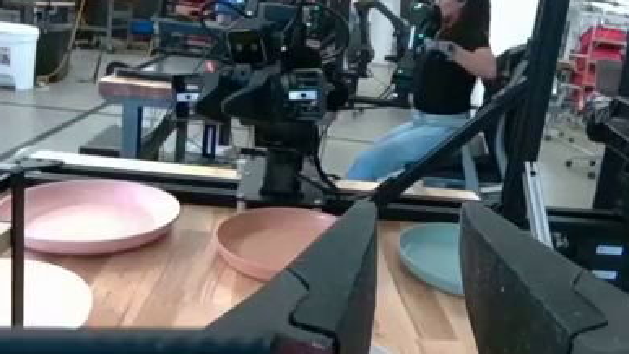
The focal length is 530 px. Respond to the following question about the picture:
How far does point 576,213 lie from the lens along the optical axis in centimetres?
85.5

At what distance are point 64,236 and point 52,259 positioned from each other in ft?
0.194

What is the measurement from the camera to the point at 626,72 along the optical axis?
2246 millimetres

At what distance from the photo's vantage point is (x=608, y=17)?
3.958 metres

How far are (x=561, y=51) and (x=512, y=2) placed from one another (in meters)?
3.780

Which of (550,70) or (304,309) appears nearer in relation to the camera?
(304,309)

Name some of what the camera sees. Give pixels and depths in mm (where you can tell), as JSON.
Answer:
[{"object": "sage plate", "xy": [433, 257], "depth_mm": 682}, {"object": "seated person", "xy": [442, 59]}, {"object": "pink plate", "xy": [90, 213], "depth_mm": 710}]

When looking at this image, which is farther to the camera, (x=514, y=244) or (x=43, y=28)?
(x=43, y=28)

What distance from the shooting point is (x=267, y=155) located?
2.593 ft

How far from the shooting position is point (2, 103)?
14.912 feet

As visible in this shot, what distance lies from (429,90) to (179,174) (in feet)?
3.874

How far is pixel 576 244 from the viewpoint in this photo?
2.673ft

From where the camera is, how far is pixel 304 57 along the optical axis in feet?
2.238

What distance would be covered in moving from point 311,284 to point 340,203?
71.6 cm

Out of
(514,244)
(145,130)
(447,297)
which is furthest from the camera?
(145,130)

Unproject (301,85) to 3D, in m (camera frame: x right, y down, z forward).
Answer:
(-0.013, -0.104, 0.597)

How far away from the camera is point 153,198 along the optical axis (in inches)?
28.33

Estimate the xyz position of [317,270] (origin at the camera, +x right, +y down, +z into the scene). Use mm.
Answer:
(1, 13, 75)
